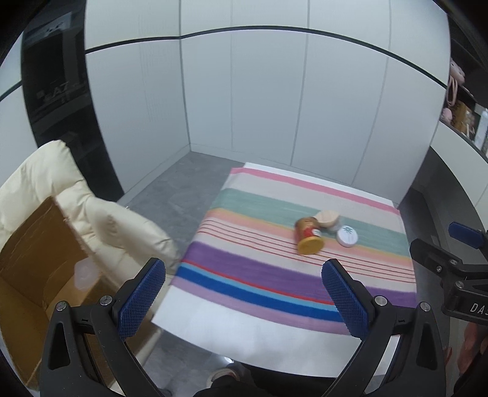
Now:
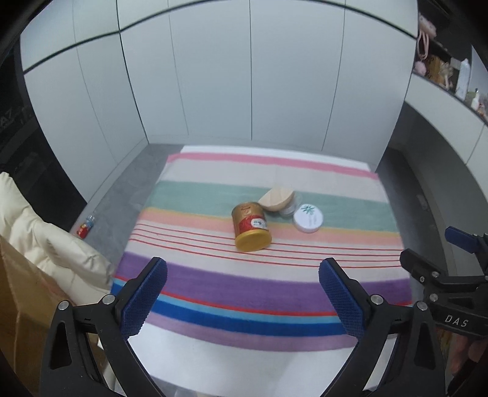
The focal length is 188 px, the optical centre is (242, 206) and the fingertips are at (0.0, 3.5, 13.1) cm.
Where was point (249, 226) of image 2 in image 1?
[311, 233]
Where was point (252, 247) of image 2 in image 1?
[308, 251]
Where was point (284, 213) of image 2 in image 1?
[330, 230]
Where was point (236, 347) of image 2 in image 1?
[292, 326]
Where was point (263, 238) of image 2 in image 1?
[319, 244]
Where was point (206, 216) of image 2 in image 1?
[271, 223]
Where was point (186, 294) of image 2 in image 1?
[255, 281]
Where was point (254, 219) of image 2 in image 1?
[314, 229]
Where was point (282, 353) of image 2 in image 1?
[324, 333]
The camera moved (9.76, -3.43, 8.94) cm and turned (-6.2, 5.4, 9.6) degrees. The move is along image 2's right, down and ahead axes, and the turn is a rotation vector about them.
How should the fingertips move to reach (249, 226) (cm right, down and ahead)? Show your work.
Same point in image 1: (311, 233)
Lens distortion: too large to triangulate
Depth by eye ≈ 27.2 cm
Right of the camera = (x - centre x) · depth / focal length = (249 - 242) · 27.2 / 188 = 1.0 cm
Down from the camera = (y - centre y) · depth / focal length = (226 - 206) · 27.2 / 188 = 2.9 cm
Offset = (right, down, depth) - fingertips = (1.0, 2.9, 27.2) - (0.0, 3.5, 13.1) = (1.0, -0.6, 14.1) cm
Between the fingers? no
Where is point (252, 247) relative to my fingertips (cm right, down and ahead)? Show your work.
Same point in image 1: (308, 251)
Lens distortion: too large to triangulate
Depth by eye ≈ 29.4 cm
Right of the camera ≈ 1.5 cm
Down from the camera ≈ 6.6 cm
Offset = (right, down, depth) - fingertips = (1.5, 6.6, 29.4) - (0.0, 3.5, 13.1) = (1.5, 3.1, 16.3) cm
Between the fingers? no
